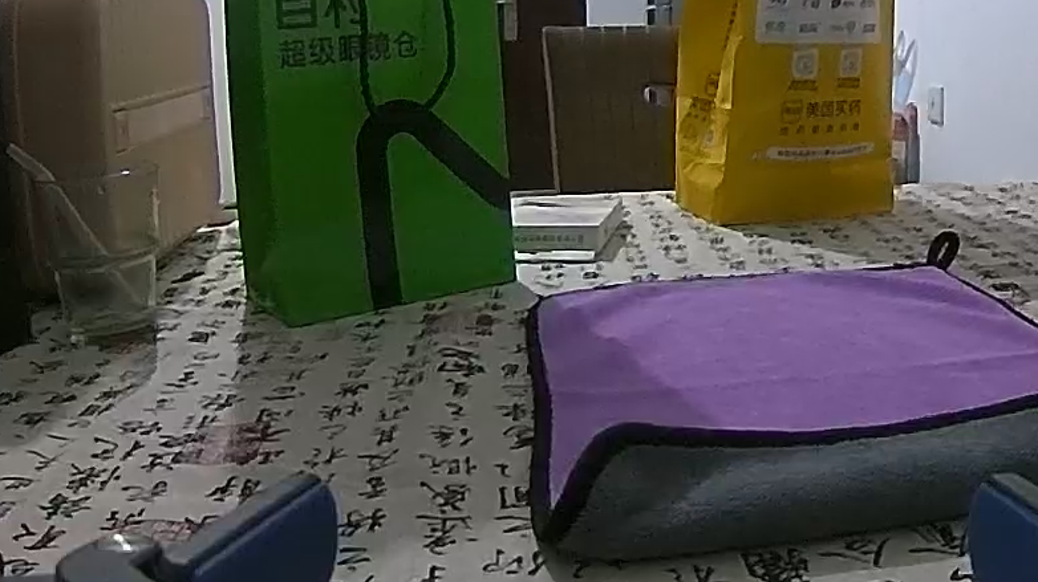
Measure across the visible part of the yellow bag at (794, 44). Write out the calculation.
Real size ≈ 18.9 cm
Edges: (680, 43), (890, 46)
Size in pixels = √((890 - 680)² + (46 - 43)²) = 210 px
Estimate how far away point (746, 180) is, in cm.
85.0
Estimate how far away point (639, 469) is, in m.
0.335
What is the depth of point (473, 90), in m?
0.647
